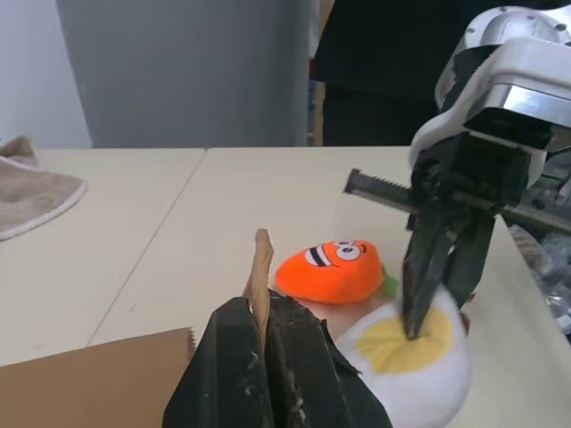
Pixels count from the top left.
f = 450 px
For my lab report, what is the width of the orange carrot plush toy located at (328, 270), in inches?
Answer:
2.3 inches or so.
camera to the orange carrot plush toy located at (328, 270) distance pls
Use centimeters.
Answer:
39.0 centimeters, roughly.
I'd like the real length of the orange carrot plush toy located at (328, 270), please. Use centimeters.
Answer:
It measures roughly 9.4 centimeters.
